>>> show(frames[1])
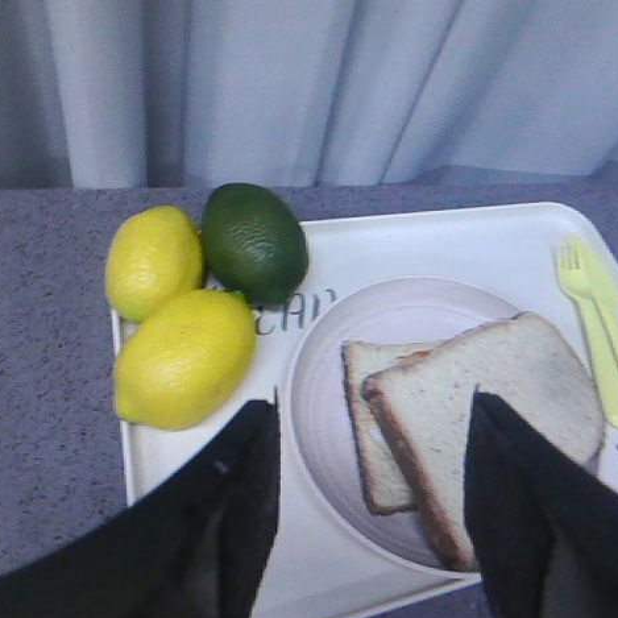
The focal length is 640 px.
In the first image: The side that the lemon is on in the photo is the left.
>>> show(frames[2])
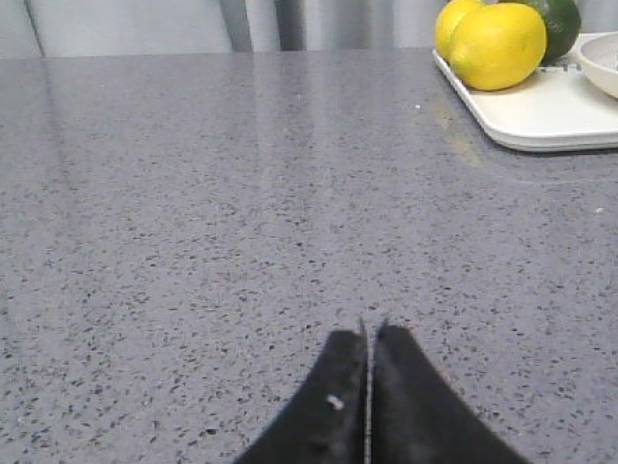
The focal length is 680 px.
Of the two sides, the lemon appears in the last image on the right.
